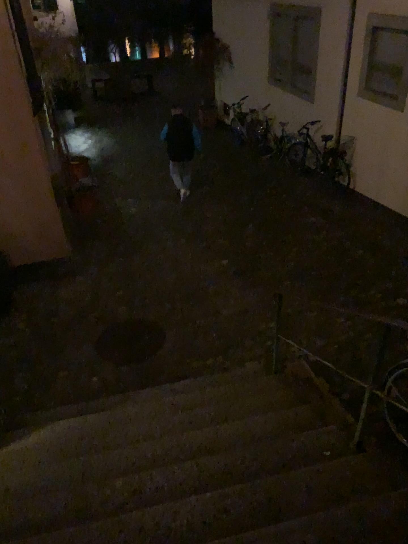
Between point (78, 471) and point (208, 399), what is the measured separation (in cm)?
114

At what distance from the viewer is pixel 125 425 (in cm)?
320

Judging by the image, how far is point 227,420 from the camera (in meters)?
3.02

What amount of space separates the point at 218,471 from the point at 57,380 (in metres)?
2.24

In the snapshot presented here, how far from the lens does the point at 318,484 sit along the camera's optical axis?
216 centimetres

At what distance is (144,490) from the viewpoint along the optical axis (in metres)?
2.31

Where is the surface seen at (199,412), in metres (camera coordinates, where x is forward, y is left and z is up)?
(3.22, 0.02, -1.05)

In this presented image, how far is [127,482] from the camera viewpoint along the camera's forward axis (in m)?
2.42

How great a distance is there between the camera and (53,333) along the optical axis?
4.73 meters

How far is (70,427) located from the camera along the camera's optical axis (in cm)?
332

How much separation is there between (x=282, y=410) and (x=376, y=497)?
1083mm

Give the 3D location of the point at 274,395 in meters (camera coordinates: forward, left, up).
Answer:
(3.36, -0.53, -0.96)

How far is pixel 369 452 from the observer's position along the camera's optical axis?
7.91ft

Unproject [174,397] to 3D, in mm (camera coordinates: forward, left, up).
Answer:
(3594, 230, -1048)

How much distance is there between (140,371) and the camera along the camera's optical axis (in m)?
4.18
